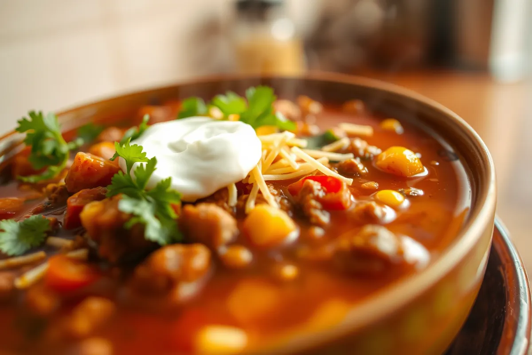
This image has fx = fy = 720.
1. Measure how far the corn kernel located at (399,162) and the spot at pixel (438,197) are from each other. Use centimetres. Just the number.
1.9
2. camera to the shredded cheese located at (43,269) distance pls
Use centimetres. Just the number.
17.9
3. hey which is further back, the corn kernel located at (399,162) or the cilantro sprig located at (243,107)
cilantro sprig
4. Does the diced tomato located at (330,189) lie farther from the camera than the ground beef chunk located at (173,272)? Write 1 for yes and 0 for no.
1
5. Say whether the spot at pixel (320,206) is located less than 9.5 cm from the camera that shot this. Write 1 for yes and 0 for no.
0
